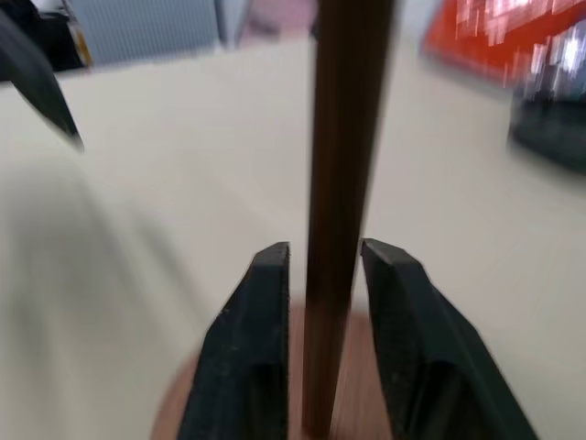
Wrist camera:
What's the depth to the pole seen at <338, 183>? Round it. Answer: 3 in.
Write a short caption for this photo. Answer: A gripper reaches around an upright brown pole on a pale tabletop.
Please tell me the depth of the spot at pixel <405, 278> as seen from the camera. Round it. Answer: 3 in.
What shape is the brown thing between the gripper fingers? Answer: Long, straight and narrow
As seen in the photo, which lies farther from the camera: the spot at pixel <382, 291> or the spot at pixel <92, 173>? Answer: The spot at pixel <92, 173>.
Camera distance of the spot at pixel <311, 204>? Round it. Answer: 3 in.
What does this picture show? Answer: Two dark gripper fingers are on either side of an upright brown pole that stands over a reddish-brown base on a pale surface, with blurry objects behind.
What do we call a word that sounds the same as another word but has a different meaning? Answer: It is called a homophone.
